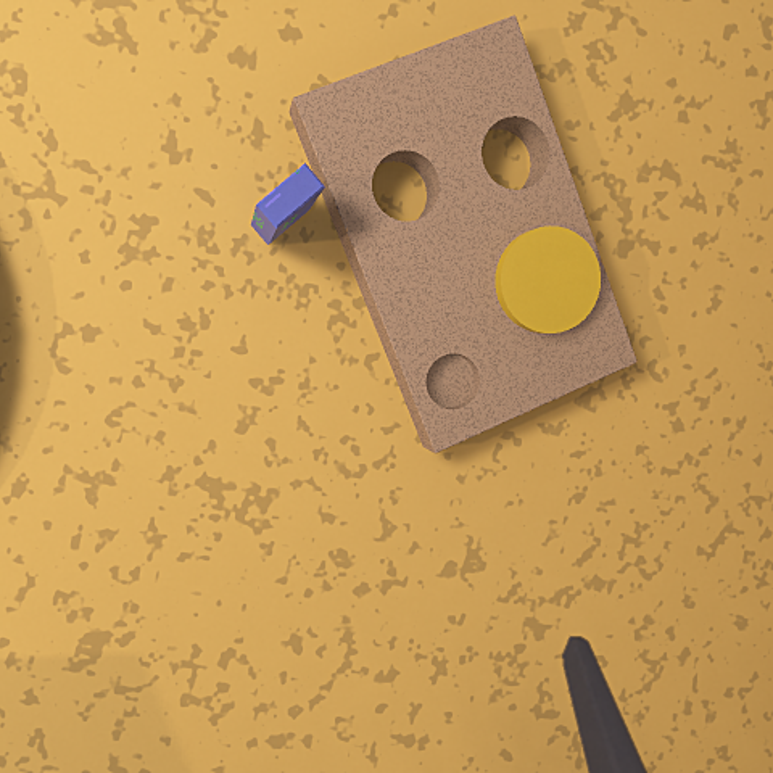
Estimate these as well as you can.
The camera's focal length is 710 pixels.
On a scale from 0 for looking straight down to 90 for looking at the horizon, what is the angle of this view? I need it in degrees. 14
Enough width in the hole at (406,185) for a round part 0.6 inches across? yep
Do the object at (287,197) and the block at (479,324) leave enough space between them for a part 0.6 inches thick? nope
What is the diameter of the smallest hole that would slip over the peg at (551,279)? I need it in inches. 1.9
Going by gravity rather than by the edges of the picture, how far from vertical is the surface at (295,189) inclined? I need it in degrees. 90
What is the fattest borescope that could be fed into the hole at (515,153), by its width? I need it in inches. 1.3
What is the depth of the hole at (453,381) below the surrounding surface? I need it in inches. 0.3
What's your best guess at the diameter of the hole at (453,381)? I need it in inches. 1.0
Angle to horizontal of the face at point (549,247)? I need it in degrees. 0
